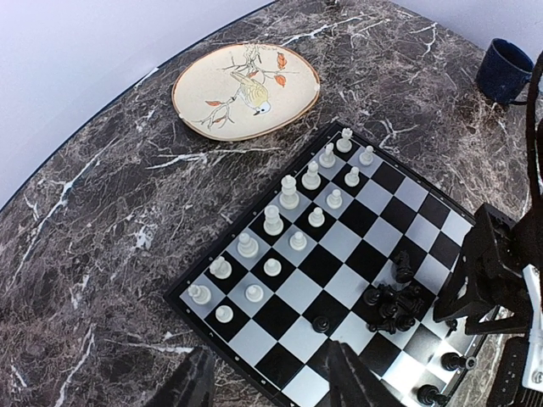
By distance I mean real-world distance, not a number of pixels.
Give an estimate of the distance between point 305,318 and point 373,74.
367 mm

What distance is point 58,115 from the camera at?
378 mm

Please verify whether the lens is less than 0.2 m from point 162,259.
no

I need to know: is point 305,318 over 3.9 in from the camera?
yes

